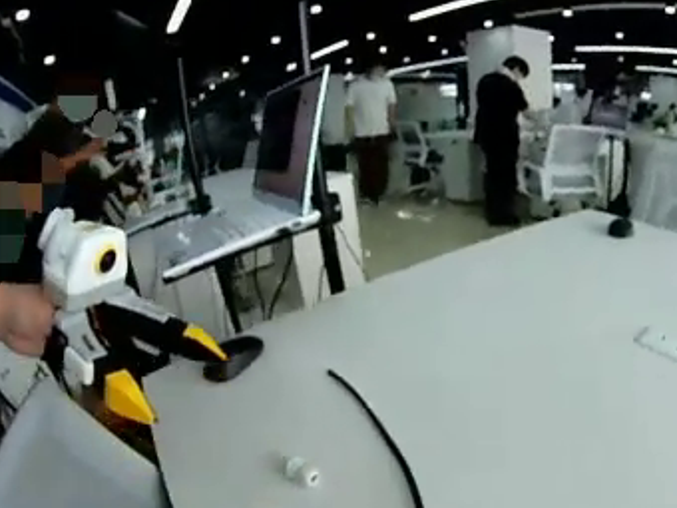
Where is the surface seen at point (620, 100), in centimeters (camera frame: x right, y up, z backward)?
(232.7, 147.7, -293.3)

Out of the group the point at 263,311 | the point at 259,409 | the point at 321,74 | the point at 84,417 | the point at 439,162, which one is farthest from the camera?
the point at 439,162

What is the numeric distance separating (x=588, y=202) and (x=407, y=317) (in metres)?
2.812

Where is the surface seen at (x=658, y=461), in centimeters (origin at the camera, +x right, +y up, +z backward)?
(28.3, -18.0, -26.5)

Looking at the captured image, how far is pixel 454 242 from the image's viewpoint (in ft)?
10.338

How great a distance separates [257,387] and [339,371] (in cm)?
10.7

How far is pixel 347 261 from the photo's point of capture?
7.681 feet

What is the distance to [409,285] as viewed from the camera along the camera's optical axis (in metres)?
0.730

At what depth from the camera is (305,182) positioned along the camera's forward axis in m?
0.666

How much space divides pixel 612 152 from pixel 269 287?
2.956 metres

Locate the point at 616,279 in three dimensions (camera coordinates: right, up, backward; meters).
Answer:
(0.484, -0.030, -0.628)

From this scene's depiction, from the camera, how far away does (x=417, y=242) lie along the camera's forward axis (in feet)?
10.752

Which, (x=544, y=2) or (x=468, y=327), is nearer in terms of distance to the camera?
(x=468, y=327)

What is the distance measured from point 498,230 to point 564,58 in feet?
12.075

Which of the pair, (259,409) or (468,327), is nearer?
(259,409)

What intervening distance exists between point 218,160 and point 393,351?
5071 millimetres

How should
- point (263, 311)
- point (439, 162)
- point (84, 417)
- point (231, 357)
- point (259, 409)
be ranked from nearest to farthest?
point (84, 417), point (259, 409), point (231, 357), point (263, 311), point (439, 162)

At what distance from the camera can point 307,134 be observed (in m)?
0.669

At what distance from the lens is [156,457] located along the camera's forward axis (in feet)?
1.397

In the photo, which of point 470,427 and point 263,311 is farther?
point 263,311

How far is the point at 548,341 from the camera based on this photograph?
49.3 cm

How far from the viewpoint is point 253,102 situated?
5134mm

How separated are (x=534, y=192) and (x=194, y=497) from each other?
290.6 cm
